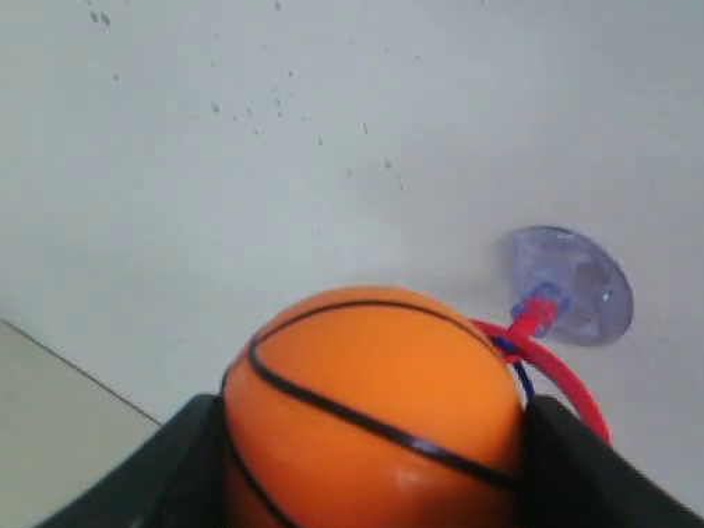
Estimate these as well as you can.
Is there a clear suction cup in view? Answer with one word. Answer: Yes
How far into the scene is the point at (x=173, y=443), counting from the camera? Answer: 3.8 inches
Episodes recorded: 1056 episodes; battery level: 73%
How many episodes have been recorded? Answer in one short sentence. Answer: 1056 episodes have been recorded.
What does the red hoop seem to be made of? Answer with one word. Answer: Plastic
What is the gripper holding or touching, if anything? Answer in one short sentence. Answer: The gripper is holding an orange ball with black lines.
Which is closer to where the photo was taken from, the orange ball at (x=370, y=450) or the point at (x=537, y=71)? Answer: the orange ball at (x=370, y=450)
